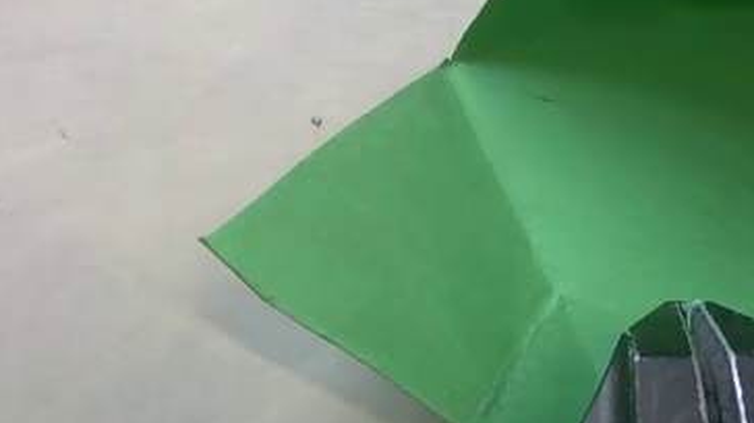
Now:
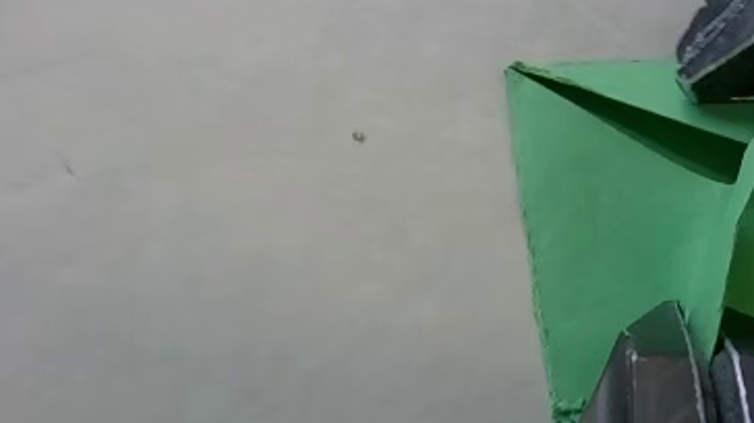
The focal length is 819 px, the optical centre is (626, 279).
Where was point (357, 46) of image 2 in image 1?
[320, 49]
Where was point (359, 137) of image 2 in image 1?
[317, 122]
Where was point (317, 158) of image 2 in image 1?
[279, 135]
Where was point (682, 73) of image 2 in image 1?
moved
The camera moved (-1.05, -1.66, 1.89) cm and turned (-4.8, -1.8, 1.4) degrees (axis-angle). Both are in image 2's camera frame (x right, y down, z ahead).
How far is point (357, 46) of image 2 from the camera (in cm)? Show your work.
Match in image 1: (320, 49)
Lens distortion: small
Corrected for the turn = (320, 49) rotated by (4.8, 1.8, -1.4) degrees = (335, -16)
Shift in y = -16 − 46 = -62 px
Pixels from centre = -16 − 279 = -295 px
Depth = (focal length × move down − pixels from centre × move ahead) / shift = (819 × (-1.66) − (-295) × 1.89) / (-62) = (-1359.54 − (-557.55)) / (-62) = -801.99 / (-62) = 12.9 cm
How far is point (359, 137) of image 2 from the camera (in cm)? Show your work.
Match in image 1: (317, 122)
Lens distortion: small
Corrected for the turn = (317, 122) rotated by (4.8, 1.8, -1.4) degrees = (336, 59)
Shift in y = 59 − 137 = -78 px
Pixels from centre = 59 − 279 = -220 px
Depth = (focal length × move down − pixels from centre × move ahead) / shift = (819 × (-1.66) − (-220) × 1.89) / (-78) = (-1359.54 − (-415.8)) / (-78) = -943.74 / (-78) = 12.1 cm
